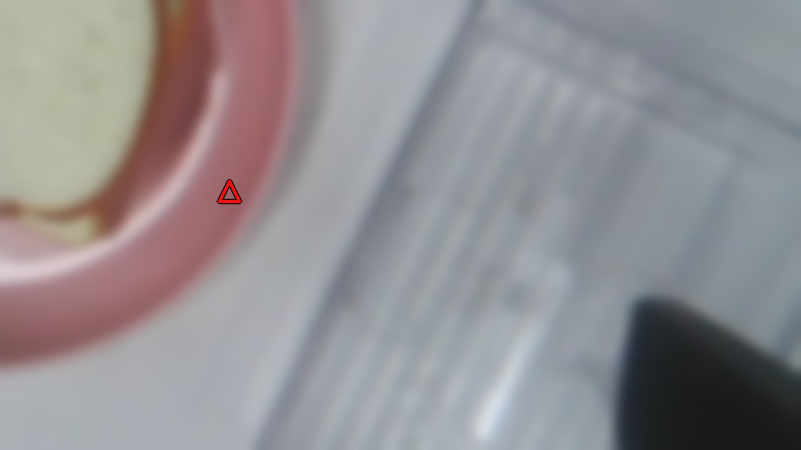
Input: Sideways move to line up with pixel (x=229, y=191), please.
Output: 0.3 inches to the left.
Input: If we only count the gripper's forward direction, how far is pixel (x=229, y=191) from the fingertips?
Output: 7.2 inches.
